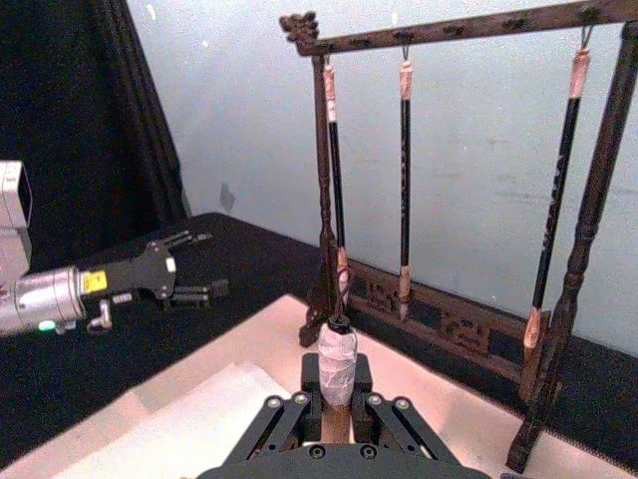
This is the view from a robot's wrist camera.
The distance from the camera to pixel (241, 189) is 87 cm.
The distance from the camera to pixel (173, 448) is 38 cm.
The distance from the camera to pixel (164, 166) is 101 cm.
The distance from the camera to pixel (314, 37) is 38 cm.
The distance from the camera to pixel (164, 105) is 96 cm.
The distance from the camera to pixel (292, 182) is 74 cm.
